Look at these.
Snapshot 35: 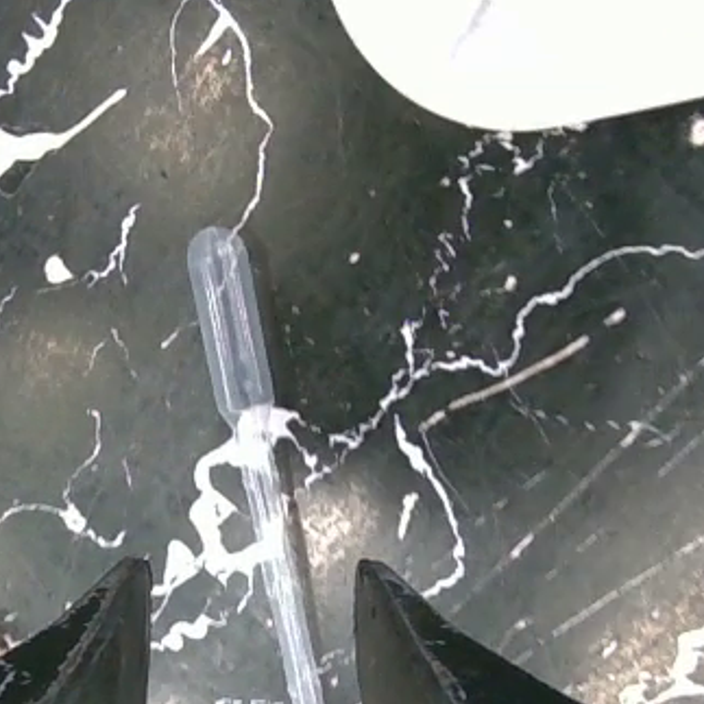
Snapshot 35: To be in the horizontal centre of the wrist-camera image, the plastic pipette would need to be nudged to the right.
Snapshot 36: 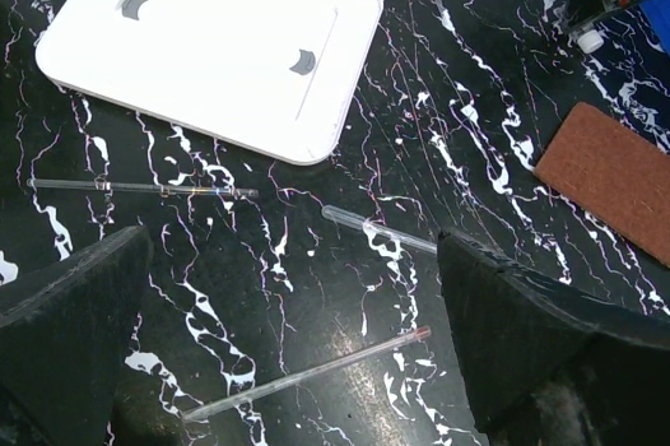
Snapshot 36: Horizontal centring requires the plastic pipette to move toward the right.
